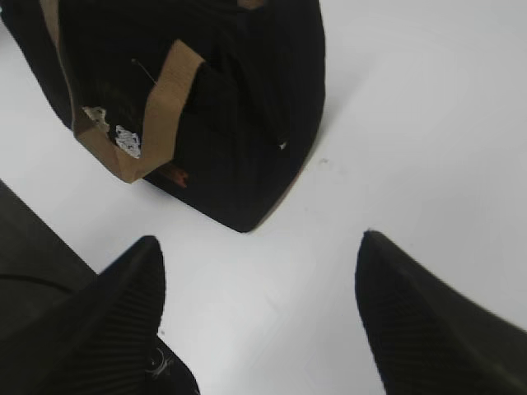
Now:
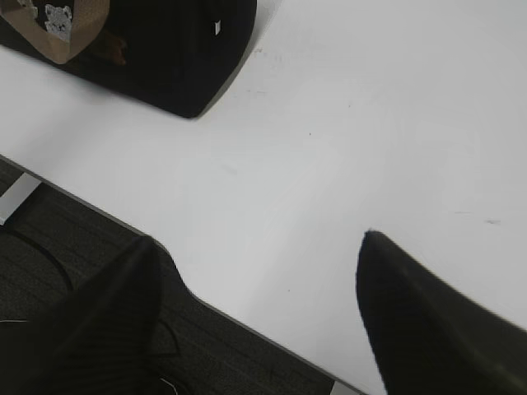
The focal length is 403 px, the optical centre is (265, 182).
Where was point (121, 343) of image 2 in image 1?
on the gripper
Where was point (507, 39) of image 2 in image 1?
out of view
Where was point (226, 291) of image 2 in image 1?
out of view
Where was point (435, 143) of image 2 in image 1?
hidden
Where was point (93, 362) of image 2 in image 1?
on the gripper
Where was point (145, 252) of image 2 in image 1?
on the gripper
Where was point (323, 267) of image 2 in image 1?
out of view
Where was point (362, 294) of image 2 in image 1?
on the gripper
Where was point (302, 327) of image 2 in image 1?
out of view
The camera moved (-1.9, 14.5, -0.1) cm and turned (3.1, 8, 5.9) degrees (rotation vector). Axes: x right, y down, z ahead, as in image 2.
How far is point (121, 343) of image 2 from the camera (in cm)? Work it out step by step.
Match in image 1: it moves with the camera, so can't triangulate
Depth by eye ≈ 9.0 cm
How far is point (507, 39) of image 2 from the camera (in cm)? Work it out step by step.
Match in image 1: out of view, so can't triangulate
Depth by eye ≈ 40.0 cm
